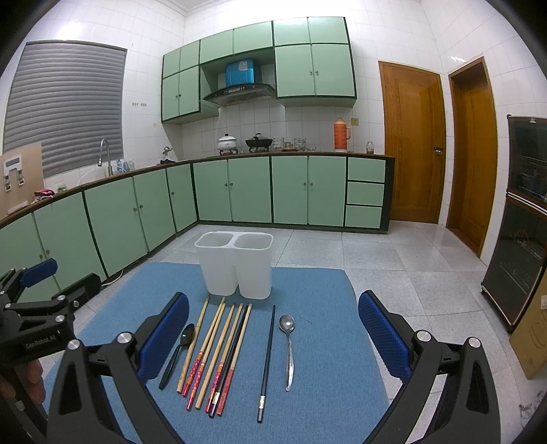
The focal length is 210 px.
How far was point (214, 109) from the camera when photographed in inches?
89.56

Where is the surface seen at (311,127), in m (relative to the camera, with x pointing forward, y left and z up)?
(2.223, -0.442, 1.230)

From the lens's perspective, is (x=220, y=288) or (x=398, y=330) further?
(x=220, y=288)

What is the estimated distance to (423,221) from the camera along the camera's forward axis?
7.394 feet

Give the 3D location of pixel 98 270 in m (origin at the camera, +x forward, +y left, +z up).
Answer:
(1.132, 1.291, -0.282)

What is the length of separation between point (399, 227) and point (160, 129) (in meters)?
3.20

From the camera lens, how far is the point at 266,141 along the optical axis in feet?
7.06

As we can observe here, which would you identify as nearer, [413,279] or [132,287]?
[132,287]

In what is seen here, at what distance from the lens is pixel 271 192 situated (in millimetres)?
2089

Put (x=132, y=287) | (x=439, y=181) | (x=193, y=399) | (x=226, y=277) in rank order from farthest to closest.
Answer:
(x=439, y=181)
(x=132, y=287)
(x=226, y=277)
(x=193, y=399)

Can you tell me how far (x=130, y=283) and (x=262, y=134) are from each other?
237.3 cm

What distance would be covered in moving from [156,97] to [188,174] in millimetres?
1233

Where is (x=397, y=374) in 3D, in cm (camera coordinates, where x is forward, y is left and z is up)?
(6.1, -5.1, -5.9)

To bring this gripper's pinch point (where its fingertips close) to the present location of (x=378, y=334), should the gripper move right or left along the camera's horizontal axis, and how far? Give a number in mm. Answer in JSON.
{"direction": "right", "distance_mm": 50}

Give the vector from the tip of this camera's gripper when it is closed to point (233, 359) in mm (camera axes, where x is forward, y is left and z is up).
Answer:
(148, 63, -159)

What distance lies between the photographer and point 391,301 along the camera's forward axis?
3.428 feet

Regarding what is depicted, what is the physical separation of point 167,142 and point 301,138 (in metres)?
1.79

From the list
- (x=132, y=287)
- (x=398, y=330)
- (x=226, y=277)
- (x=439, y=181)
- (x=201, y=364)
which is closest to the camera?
(x=398, y=330)

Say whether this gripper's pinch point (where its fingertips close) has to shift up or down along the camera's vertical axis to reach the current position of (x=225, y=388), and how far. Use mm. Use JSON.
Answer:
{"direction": "down", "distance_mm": 180}

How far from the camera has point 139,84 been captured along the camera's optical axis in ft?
5.37

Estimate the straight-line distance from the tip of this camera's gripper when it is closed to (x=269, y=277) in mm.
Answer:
285

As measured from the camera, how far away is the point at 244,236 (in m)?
0.43

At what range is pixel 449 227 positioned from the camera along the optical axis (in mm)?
2011

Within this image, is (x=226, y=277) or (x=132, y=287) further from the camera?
(x=132, y=287)

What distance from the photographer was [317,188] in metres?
1.95

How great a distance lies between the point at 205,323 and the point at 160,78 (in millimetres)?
3050

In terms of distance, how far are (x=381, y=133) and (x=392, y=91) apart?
588 millimetres
